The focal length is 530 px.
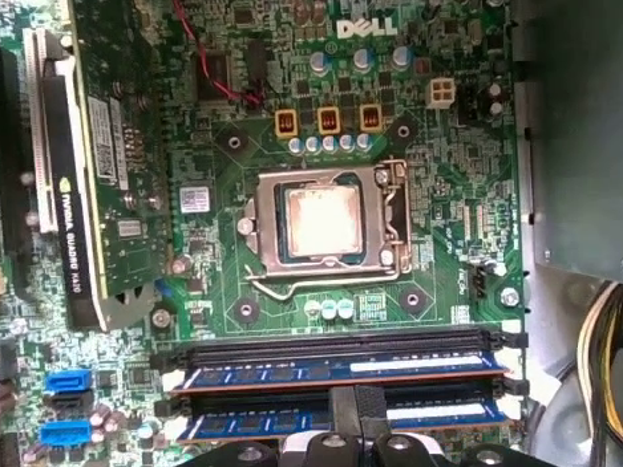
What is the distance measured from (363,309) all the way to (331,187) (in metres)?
0.06

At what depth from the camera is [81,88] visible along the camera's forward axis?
163mm

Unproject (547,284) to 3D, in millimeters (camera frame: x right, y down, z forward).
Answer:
(110, 24, 243)

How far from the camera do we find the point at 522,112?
241mm

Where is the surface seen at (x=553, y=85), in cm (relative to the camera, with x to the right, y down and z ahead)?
(9.9, -6.1, 21.5)

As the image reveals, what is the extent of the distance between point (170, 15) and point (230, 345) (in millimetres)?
149

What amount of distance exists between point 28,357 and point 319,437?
178mm

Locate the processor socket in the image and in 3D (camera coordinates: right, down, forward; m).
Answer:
[320, 220], at (0.004, -0.005, 0.230)

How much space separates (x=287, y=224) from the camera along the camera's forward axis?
0.23 m

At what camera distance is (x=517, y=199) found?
0.23 meters

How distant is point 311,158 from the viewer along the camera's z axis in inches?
9.13

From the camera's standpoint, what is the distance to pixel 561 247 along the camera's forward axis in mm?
214

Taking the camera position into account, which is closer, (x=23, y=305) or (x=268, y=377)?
(x=268, y=377)

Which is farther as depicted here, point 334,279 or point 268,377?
point 334,279

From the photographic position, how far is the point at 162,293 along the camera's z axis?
0.24 m

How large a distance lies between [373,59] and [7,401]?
226 millimetres

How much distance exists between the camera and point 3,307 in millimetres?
240
